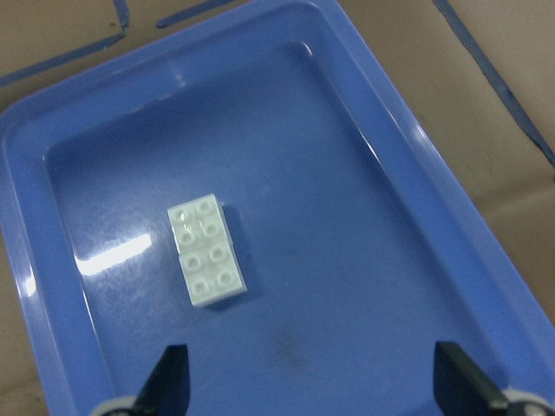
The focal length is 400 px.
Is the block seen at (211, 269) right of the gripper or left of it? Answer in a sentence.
For alignment with the block seen at (211, 269), the direction of travel is left.
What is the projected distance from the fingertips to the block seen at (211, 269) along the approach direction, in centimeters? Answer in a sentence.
Along the gripper's pointing direction, the block seen at (211, 269) lies ahead of the fingertips by 8.7cm.
